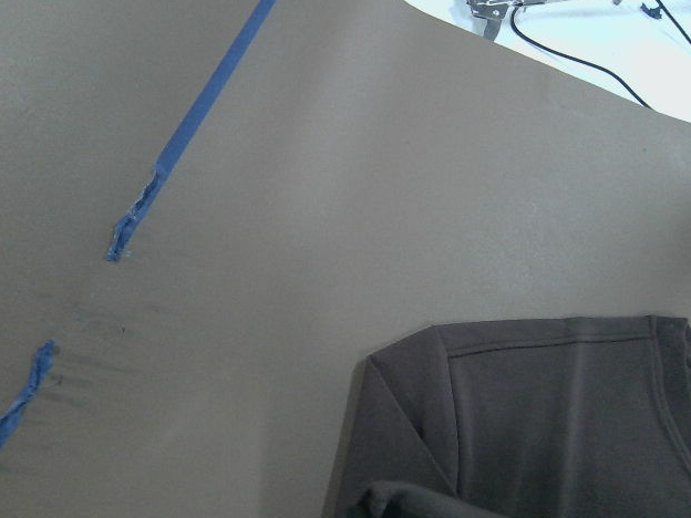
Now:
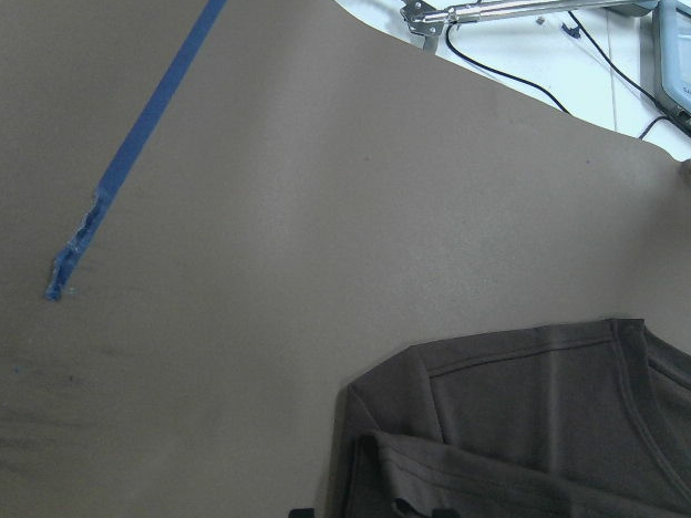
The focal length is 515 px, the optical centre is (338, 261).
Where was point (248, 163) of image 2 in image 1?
[292, 144]
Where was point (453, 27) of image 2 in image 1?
[519, 9]
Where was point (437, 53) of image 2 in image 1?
[497, 37]
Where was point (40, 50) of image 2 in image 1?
[113, 37]
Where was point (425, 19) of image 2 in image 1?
[489, 2]
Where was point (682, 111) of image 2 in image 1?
out of view
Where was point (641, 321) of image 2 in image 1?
[684, 320]
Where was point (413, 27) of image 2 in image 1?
[476, 10]
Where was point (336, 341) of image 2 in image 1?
[362, 315]
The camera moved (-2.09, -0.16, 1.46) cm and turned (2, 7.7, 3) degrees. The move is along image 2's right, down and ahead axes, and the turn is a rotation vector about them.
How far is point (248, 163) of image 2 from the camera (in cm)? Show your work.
In image 1: (292, 144)
Lens distortion: small
With the camera's turn undone = (292, 144) rotated by (-2, -7.7, -3) degrees = (216, 165)
Disparity in x = 216 - 248 = -32 px
Pixels from centre = 216 - 338 = -122 px
Depth = (focal length * move right - pixels from centre * move ahead) / disparity = (515 * (-2.09) - (-122) * 1.46) / (-32) = (-1076.35 - (-178.12)) / (-32) = -898.23 / (-32) = 28.1 cm
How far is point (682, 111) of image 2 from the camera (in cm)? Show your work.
In image 1: out of view, so can't triangulate
Estimated depth ≈ 60.6 cm
